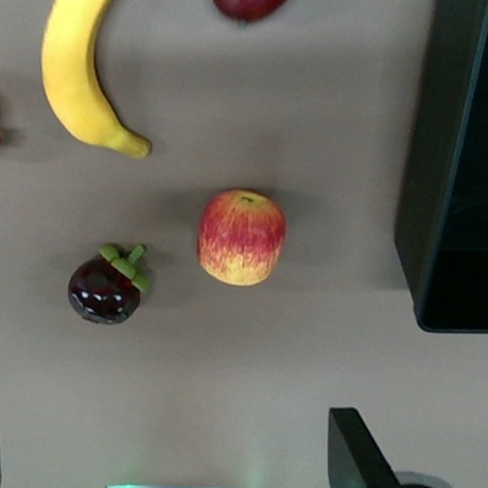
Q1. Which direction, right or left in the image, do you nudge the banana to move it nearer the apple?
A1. right

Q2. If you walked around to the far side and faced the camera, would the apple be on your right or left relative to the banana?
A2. left

